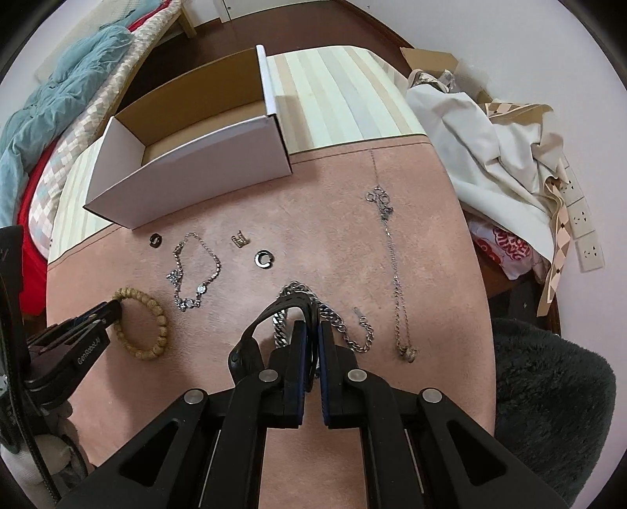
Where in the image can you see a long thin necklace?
(395,274)

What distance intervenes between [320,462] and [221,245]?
0.633ft

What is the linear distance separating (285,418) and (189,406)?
0.031m

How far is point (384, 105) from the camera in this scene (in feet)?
0.663

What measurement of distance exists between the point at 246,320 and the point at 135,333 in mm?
123

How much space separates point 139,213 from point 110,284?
90mm

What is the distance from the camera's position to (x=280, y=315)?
0.560 ft

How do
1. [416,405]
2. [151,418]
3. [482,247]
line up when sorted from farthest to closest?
1. [482,247]
2. [151,418]
3. [416,405]

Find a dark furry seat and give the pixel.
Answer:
(548, 411)

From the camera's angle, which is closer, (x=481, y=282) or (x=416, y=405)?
(x=416, y=405)

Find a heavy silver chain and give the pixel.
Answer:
[337,320]

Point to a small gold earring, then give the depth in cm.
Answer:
[239,239], 18.6 cm

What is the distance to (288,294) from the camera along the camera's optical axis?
173 mm

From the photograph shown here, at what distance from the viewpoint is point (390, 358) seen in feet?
0.514

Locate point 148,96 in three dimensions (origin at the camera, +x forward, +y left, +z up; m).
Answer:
(0.159, 0.168, 0.176)

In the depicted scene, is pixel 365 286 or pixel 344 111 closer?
pixel 365 286

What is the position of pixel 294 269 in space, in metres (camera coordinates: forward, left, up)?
(0.176, 0.012, -0.002)

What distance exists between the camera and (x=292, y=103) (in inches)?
8.36

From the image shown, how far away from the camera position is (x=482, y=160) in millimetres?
417

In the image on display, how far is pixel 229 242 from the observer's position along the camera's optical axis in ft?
0.610

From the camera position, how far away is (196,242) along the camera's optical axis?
18.9 centimetres
